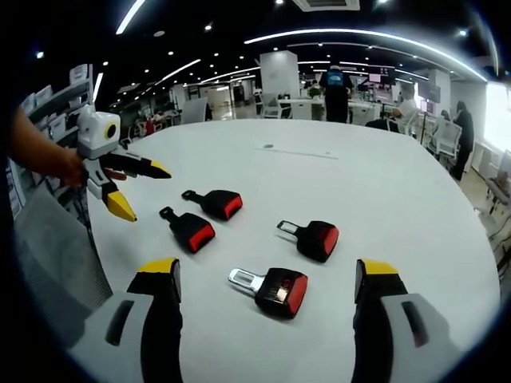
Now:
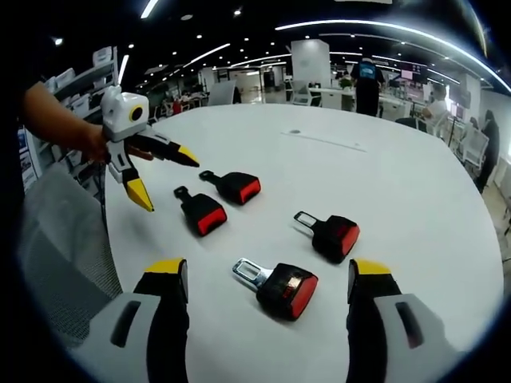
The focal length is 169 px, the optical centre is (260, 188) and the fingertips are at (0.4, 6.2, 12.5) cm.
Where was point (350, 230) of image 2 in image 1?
[330, 232]
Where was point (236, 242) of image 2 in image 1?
[227, 254]
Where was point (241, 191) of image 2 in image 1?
[225, 207]
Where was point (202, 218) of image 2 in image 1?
[192, 236]
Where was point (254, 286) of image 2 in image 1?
[251, 292]
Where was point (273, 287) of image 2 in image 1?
[268, 290]
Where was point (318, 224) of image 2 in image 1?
[300, 230]
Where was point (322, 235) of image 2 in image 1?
[305, 240]
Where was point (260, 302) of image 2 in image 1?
[258, 305]
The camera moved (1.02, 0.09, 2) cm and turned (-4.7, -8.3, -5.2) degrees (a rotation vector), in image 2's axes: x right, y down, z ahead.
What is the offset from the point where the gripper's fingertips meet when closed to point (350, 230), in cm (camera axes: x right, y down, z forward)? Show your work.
Same point in image 1: (330, 232)
Lens distortion: too large to triangulate
Depth by eye ≈ 17.4 cm
Right of the camera ≈ 10.4 cm
Down from the camera ≈ 4.9 cm
Offset = (right, down, depth) - fingertips = (10.4, 4.9, 17.4) - (0.4, 6.2, 12.5) = (10.0, -1.3, 4.9) cm
If I closed now, would that point be between the fingertips? no
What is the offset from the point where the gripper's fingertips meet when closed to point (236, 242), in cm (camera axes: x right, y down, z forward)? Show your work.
Same point in image 1: (227, 254)
Lens distortion: too large to triangulate
Depth by eye ≈ 21.5 cm
Right of the camera ≈ -3.2 cm
Down from the camera ≈ 7.1 cm
Offset = (right, down, depth) - fingertips = (-3.2, 7.1, 21.5) - (0.4, 6.2, 12.5) = (-3.6, 0.9, 9.0) cm
If I closed now, would that point be between the fingertips? no
